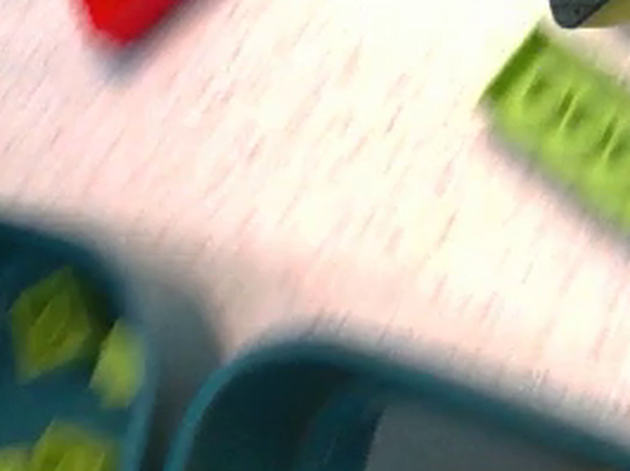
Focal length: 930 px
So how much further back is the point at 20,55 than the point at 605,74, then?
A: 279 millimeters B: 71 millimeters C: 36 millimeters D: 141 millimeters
D
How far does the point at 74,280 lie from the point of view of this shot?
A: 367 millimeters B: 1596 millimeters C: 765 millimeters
A
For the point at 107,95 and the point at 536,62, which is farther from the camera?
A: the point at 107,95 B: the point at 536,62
A
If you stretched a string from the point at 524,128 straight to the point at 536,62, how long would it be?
20 millimeters
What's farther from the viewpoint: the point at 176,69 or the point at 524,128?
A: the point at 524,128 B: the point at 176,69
B
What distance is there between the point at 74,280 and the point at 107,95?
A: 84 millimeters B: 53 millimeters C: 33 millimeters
A
